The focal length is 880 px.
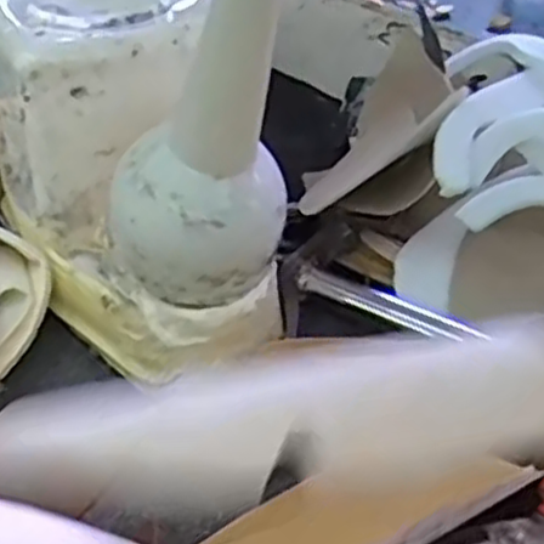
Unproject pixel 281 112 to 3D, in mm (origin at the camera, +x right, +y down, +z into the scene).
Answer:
(8, -139, 761)

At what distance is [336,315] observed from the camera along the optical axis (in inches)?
21.12

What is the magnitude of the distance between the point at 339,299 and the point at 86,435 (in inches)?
12.36

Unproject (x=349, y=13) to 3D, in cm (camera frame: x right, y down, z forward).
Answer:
(6.3, -21.3, 72.8)

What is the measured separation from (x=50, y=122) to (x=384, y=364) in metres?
0.278

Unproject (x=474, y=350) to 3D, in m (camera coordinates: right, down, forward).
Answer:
(0.057, 0.022, 0.253)

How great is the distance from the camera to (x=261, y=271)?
1.475ft

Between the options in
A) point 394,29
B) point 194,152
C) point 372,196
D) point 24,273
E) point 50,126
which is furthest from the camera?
point 394,29

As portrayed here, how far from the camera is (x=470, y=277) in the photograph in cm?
57.9

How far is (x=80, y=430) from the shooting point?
0.236 meters

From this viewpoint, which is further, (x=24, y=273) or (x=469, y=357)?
(x=24, y=273)

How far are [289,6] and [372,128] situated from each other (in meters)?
0.168

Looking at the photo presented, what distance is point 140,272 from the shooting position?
17.04 inches

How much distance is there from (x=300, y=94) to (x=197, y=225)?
0.408 m

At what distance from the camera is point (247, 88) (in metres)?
0.384

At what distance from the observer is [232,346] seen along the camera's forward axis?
46.1cm

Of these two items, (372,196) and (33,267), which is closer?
(33,267)

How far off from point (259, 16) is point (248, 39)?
0.039 ft

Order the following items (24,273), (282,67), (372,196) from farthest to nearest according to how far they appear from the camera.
(282,67) > (372,196) > (24,273)

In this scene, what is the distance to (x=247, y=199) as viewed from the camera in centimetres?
41.9

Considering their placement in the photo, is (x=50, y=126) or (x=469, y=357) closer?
(x=469, y=357)

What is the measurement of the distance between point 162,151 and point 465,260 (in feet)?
0.802

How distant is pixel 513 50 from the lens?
568mm
